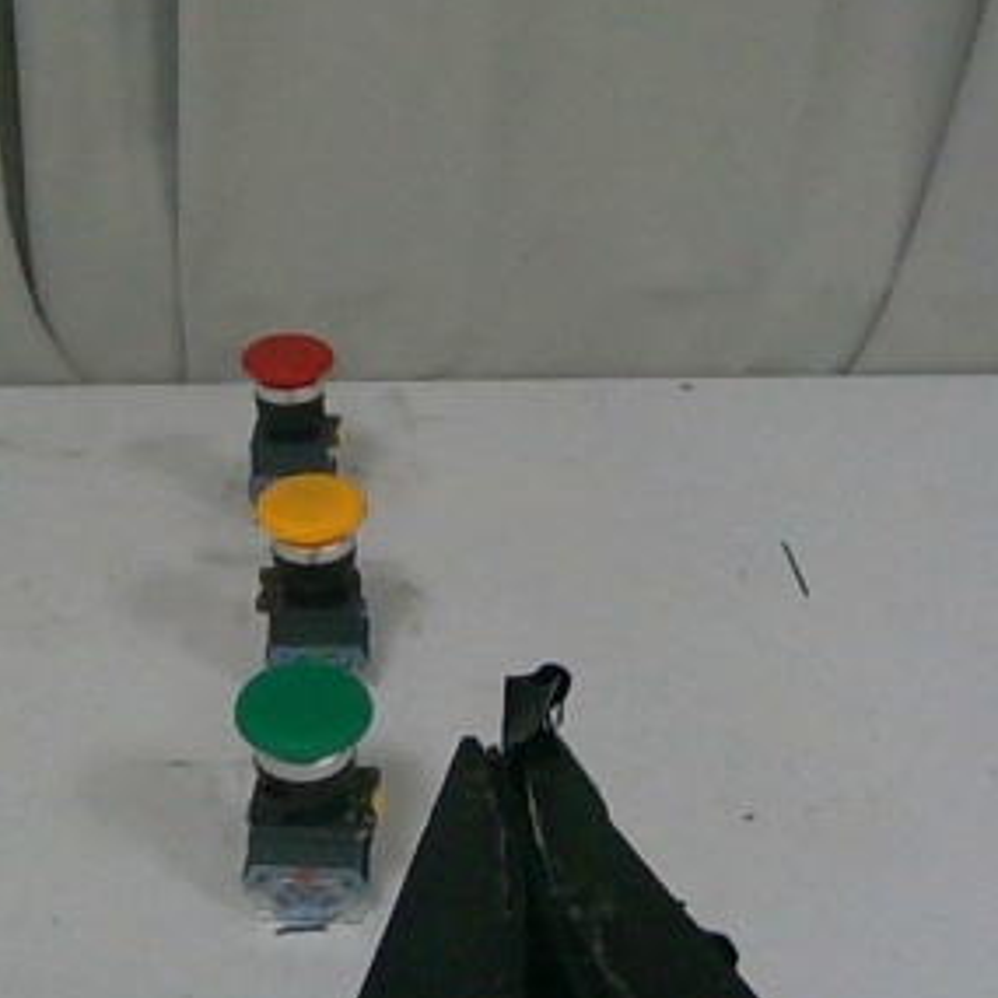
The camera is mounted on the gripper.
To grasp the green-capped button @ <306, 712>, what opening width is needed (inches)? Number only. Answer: 1.4
